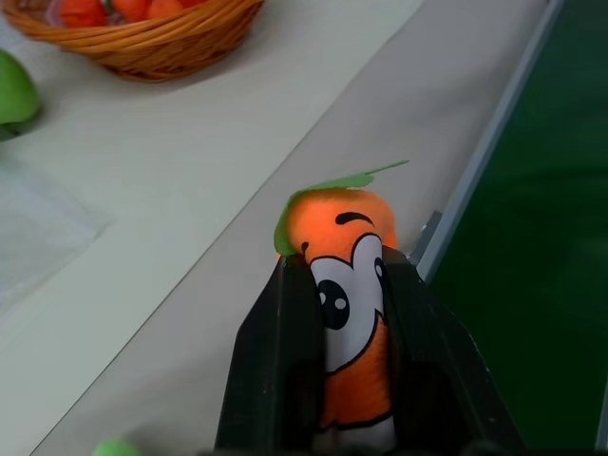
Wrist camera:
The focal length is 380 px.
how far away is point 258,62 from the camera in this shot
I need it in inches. Depth: 14.6 inches.
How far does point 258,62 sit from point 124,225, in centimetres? That's roughly 21.0 centimetres.
